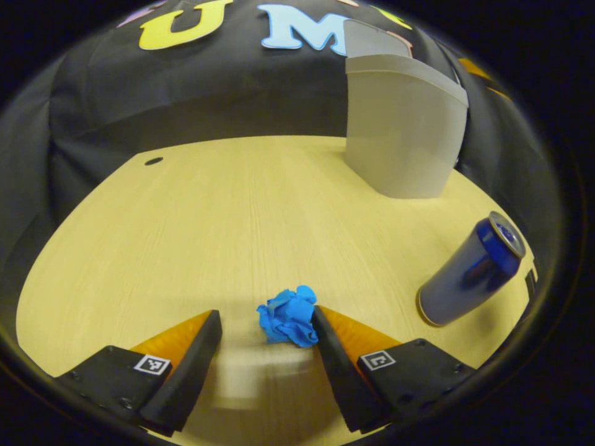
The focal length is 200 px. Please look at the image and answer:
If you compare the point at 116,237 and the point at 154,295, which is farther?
the point at 116,237

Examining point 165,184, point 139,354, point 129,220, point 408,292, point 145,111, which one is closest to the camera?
point 139,354

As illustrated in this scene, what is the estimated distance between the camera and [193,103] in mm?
452

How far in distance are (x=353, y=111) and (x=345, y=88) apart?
31.4 centimetres

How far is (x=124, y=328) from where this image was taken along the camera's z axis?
10.0 cm

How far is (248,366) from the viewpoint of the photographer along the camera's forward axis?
10.6 centimetres

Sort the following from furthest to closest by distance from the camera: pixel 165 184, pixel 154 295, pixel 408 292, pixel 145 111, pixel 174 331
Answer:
pixel 145 111 → pixel 165 184 → pixel 408 292 → pixel 154 295 → pixel 174 331

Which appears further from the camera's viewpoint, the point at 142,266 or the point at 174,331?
the point at 142,266

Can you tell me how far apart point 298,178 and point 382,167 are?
15.3cm

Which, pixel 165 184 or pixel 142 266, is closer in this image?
pixel 142 266

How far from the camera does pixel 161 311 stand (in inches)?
5.03

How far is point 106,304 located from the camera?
11.2 centimetres

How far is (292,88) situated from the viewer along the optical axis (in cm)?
49.9

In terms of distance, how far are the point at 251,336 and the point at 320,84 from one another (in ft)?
2.34

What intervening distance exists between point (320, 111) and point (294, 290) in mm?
649

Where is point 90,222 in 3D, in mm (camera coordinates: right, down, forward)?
(-355, -6, 201)

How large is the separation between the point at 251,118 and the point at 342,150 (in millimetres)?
314

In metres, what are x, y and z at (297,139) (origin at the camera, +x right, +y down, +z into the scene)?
(0.009, -0.298, 0.578)

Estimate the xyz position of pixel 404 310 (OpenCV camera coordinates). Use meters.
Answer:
(0.109, 0.092, 0.154)

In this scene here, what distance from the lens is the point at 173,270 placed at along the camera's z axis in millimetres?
166

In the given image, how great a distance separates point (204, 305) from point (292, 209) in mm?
175

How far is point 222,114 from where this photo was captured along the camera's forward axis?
51.6 cm

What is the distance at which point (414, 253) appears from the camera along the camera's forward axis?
0.715 ft
